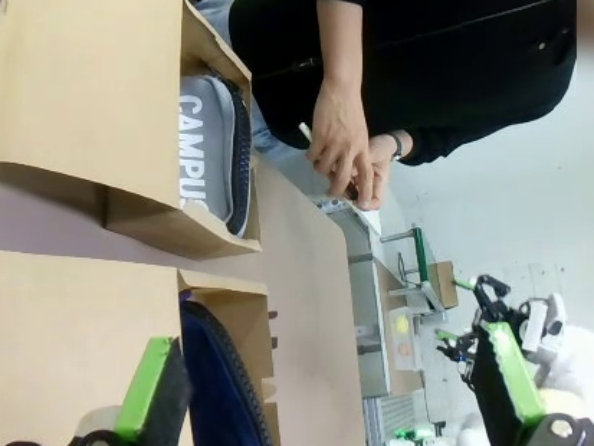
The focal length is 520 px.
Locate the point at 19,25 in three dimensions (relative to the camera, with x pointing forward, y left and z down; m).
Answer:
(0.336, 0.212, -0.146)

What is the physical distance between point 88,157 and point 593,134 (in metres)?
3.793

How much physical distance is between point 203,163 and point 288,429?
44.7 cm

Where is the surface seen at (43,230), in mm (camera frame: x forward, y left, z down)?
(395, 208, 8)

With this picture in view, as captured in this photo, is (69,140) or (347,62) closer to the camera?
(69,140)

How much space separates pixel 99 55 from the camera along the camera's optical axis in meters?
0.390

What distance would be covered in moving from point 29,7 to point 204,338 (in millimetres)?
313

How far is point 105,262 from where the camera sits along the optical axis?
36.1cm

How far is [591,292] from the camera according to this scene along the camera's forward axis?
3.236 meters

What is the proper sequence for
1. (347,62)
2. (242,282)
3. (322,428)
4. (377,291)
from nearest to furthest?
1. (242,282)
2. (347,62)
3. (322,428)
4. (377,291)

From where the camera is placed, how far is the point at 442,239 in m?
3.869

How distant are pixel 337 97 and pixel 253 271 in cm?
28.2

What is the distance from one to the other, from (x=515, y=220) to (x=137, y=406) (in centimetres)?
396.7

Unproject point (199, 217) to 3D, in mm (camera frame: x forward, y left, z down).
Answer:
(469, 89, -4)

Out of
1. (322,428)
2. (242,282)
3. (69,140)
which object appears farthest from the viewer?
(322,428)

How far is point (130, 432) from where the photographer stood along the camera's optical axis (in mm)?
100

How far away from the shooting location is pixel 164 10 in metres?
0.464

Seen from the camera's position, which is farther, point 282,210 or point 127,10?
point 282,210

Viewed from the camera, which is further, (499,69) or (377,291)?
(377,291)

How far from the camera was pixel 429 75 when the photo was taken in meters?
0.771

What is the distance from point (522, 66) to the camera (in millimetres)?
743

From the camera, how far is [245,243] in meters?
0.566

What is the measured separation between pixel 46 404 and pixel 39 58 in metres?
0.246
